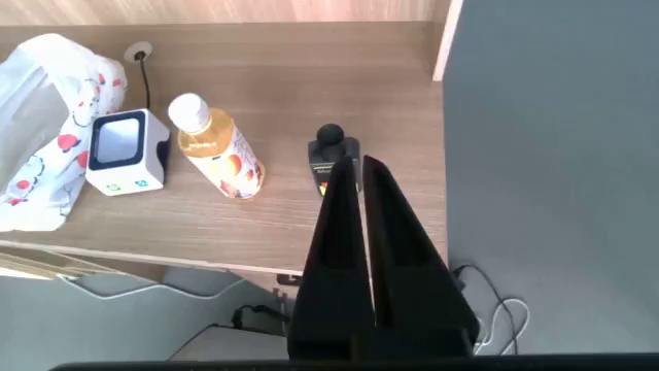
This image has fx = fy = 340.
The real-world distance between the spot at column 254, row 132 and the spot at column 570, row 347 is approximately 114 centimeters.
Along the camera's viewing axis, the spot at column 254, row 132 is 56 centimeters out.
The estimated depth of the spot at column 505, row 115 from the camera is 139 centimeters.
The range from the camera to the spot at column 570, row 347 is 101 centimeters.
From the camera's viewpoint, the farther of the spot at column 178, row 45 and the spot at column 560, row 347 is the spot at column 560, row 347.
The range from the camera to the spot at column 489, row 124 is 137 centimeters.
